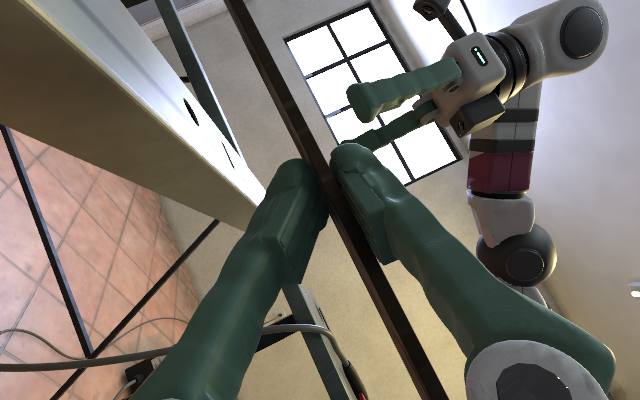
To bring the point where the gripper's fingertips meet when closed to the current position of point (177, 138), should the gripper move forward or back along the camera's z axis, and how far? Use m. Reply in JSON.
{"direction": "forward", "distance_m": 0.021}

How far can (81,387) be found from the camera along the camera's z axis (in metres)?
1.314

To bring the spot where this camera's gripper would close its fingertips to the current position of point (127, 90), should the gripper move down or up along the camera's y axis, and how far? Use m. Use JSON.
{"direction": "up", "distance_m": 0.030}

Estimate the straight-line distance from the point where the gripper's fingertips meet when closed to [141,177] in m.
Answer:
0.102

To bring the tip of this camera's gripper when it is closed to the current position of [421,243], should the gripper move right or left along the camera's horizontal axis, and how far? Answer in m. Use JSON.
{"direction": "right", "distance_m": 0.021}

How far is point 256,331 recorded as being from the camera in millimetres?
93

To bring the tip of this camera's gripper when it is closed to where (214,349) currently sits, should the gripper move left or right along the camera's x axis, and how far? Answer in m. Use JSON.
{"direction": "left", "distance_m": 0.028}

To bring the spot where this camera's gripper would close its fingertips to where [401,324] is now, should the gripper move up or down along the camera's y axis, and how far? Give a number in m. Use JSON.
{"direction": "down", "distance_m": 0.045}

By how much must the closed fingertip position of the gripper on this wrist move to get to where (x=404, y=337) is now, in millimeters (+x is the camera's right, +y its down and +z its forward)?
(22, 48, -32)

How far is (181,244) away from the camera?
9.486ft

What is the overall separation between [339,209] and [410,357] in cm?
5.0

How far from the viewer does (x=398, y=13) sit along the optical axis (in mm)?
3074

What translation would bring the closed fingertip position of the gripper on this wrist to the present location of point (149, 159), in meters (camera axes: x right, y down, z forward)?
(-0.084, -0.012, 0.027)

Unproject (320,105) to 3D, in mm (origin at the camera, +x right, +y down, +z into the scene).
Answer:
(5, -880, 3197)

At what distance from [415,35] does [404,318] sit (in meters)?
3.316

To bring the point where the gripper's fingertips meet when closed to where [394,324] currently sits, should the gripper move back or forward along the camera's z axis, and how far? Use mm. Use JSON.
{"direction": "back", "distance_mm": 31}

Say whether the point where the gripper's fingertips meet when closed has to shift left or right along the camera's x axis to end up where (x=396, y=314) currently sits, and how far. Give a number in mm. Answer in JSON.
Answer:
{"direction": "right", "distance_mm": 20}

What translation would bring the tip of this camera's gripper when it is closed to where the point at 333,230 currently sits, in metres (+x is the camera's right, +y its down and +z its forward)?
(0.110, 0.264, 2.761)

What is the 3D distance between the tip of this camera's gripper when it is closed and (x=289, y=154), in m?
2.938
